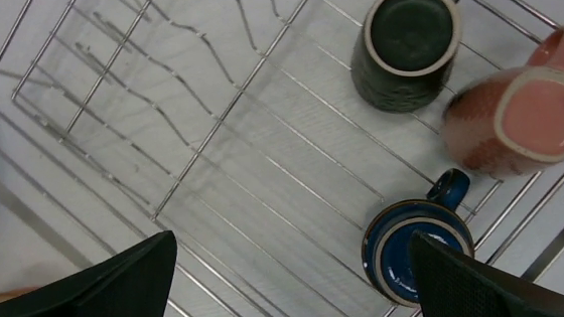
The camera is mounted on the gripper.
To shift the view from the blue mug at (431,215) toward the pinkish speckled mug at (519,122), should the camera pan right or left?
right
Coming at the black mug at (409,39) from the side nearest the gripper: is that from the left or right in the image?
left
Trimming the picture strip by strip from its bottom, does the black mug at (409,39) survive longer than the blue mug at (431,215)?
yes
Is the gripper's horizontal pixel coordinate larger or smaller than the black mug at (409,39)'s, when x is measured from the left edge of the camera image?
smaller
